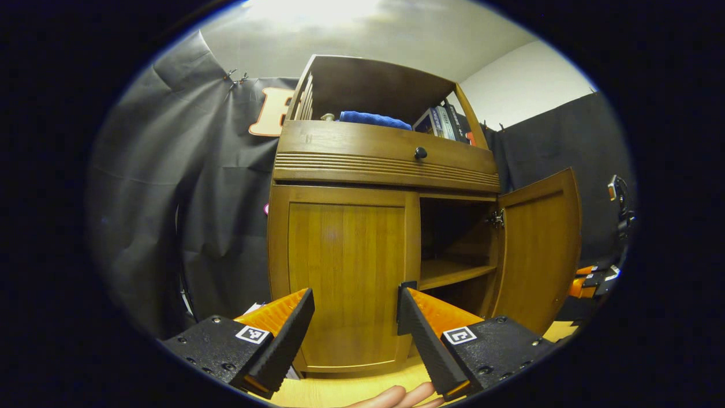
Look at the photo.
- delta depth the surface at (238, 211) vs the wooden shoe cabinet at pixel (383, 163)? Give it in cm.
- 23.2 cm
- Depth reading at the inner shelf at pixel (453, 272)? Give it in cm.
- 38.8 cm
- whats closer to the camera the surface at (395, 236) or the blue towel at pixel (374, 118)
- The surface at (395, 236)
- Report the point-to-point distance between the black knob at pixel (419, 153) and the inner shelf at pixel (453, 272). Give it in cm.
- 32.9 cm
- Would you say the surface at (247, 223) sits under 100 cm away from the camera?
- Yes
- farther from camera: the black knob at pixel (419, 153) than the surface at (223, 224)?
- No
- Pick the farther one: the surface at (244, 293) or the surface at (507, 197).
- The surface at (244, 293)
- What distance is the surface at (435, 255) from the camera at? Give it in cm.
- 65.8 cm
